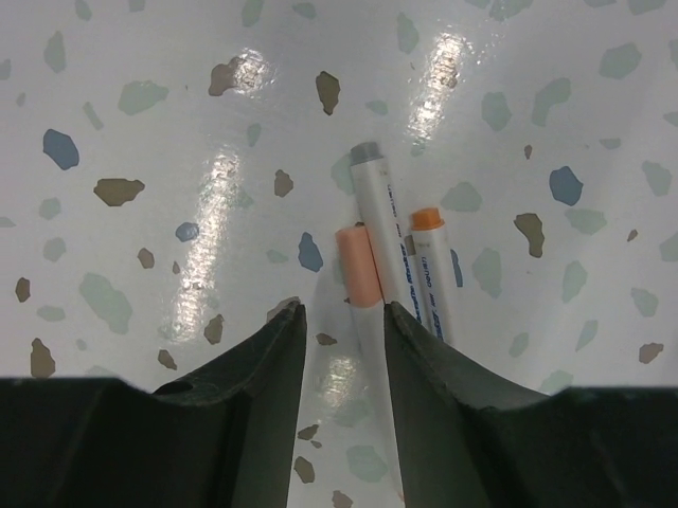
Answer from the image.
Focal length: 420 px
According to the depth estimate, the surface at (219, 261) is 16.8 centimetres from the camera.
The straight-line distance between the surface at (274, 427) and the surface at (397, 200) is 10.0 centimetres.
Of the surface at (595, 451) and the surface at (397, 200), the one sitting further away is the surface at (397, 200).
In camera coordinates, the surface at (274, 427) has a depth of 9.4 centimetres.
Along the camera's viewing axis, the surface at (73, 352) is 17.5 centimetres out.
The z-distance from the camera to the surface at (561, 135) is 15.9 centimetres.
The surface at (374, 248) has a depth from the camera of 16.4 centimetres.
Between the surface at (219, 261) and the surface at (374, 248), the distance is 6.2 centimetres.
